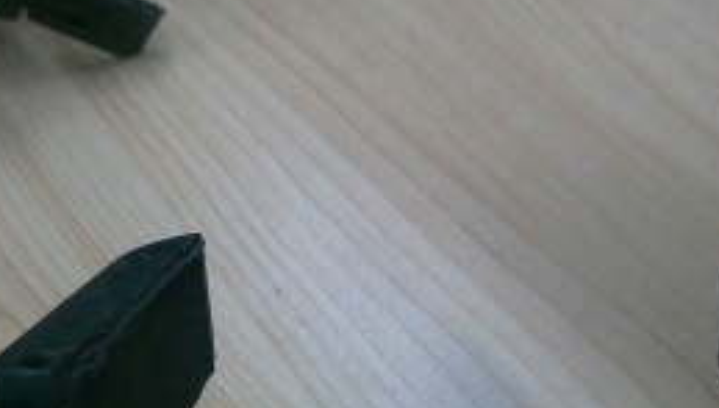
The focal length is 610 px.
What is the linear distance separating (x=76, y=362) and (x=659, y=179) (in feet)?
0.587

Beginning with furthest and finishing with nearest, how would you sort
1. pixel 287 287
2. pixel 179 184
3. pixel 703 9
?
pixel 703 9 > pixel 179 184 > pixel 287 287

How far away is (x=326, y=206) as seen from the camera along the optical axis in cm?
19.6

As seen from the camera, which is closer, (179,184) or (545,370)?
(545,370)

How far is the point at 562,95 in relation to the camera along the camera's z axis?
0.214 m

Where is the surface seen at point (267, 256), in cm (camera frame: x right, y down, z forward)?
(-2.7, 1.6, 18.7)

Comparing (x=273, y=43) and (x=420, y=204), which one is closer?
(x=420, y=204)

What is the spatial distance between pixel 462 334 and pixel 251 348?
5.9 cm

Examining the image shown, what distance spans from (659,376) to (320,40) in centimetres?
17.2

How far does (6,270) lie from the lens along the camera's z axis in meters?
0.192

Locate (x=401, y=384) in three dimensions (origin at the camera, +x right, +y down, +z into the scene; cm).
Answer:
(1.1, 4.8, 15.9)

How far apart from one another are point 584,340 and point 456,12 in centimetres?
14.6

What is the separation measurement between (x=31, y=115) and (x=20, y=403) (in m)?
0.197

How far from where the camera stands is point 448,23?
243 millimetres

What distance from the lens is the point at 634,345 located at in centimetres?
15.7

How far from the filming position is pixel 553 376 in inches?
6.10

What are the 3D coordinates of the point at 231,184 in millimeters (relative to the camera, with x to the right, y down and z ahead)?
(-42, -6, 205)

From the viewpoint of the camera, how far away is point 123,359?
7.1cm

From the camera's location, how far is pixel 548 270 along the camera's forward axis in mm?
173

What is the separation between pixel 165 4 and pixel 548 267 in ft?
0.639

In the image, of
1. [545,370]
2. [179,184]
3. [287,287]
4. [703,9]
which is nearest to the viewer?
[545,370]

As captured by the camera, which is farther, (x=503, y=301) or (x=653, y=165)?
(x=653, y=165)

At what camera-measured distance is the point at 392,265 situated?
0.591 feet
